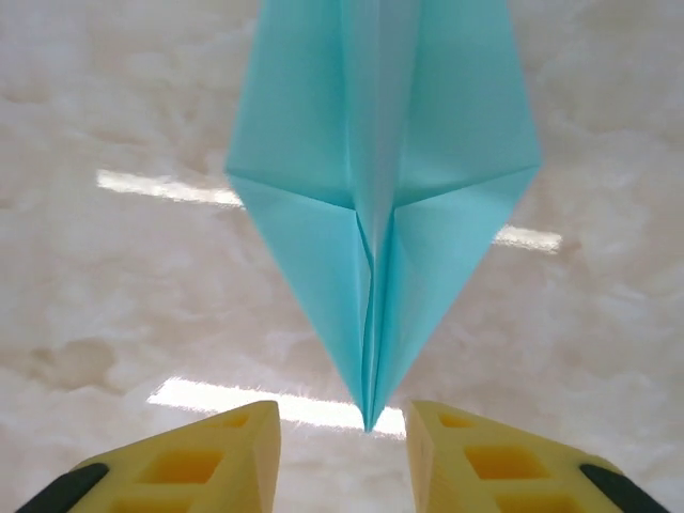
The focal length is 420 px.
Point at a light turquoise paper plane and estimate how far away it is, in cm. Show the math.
Location: (383, 157)
Endpoints: (251, 214), (509, 214)
Span in pixels = 509 - 251 = 258 px
Physical span ≈ 10.5 cm
Distance = focal length × physical span / span in pixels = 420 × 10.5 / 258 = 17.1 cm
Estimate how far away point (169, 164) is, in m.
0.17
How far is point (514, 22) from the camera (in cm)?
15.4
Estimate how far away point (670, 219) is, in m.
0.17
